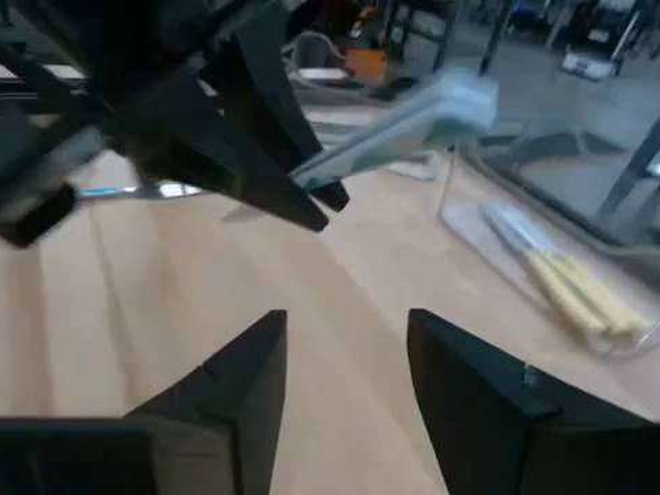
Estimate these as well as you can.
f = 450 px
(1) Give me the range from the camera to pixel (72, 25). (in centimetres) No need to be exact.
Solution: 14
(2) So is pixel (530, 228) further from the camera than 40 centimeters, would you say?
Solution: Yes
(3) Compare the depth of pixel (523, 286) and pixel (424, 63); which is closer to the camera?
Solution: pixel (523, 286)
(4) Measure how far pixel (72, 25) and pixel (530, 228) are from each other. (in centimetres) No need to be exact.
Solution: 49
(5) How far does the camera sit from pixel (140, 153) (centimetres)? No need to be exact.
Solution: 15
